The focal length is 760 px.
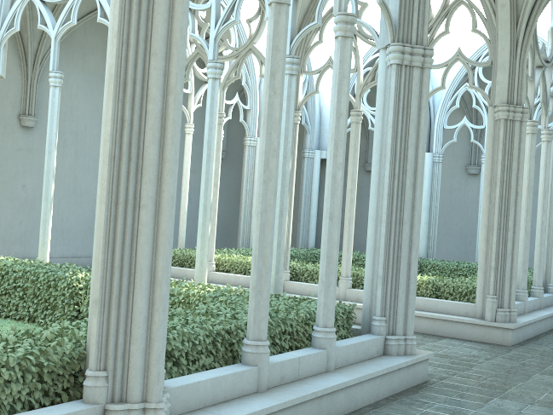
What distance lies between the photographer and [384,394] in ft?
27.3

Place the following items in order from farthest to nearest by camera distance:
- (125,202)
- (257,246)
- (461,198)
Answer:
(461,198)
(257,246)
(125,202)

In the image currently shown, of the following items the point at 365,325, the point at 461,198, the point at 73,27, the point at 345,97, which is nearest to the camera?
the point at 345,97

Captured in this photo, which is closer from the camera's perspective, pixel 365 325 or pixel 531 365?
pixel 365 325

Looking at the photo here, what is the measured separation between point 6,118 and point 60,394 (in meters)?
15.4

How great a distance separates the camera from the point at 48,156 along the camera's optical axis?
41.2ft

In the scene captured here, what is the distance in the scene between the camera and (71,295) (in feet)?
35.0

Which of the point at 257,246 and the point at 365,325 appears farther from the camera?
the point at 365,325

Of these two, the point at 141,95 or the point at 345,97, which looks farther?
the point at 345,97

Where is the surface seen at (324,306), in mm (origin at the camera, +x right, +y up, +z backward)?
(492, -1019, -7797)

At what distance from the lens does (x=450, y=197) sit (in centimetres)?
2674

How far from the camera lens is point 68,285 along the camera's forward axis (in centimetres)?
1072

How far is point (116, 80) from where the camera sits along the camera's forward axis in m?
5.11

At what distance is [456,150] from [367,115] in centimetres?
449

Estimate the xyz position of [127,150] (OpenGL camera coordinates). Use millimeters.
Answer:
(-1015, 389, -5136)

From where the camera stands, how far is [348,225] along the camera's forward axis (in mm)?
14680

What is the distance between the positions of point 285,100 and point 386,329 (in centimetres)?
331

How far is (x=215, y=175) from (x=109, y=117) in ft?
37.3

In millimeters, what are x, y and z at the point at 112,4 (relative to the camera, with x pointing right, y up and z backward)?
(-1175, 1457, -5420)

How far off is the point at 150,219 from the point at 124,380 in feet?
3.65

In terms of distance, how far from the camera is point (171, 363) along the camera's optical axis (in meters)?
6.38

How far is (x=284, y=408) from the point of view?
650 cm

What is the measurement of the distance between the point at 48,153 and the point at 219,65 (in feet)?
12.0
